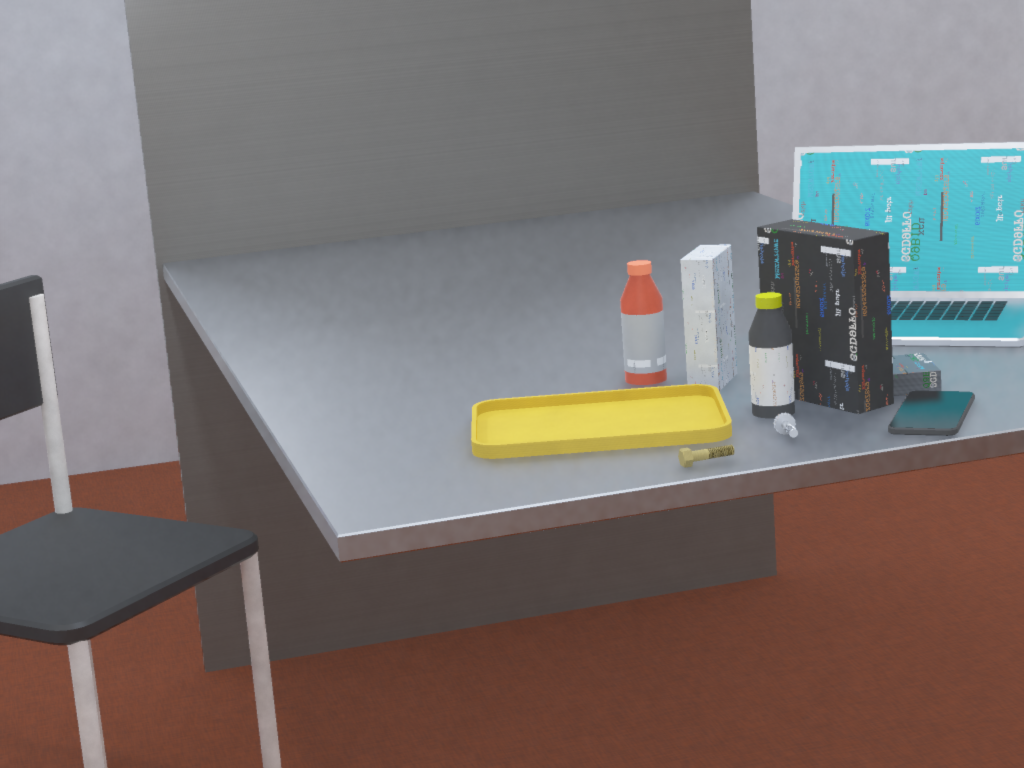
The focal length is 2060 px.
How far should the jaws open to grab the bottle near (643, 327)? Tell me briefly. That'd be about 5 cm.
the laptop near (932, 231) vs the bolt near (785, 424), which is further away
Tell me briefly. The laptop sits farther back.
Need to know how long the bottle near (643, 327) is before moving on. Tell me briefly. I'd guess 16 cm.
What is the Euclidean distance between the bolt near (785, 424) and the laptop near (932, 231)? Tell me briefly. Around 70 cm.
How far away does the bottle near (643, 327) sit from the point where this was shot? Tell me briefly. Somewhere near 257 cm.
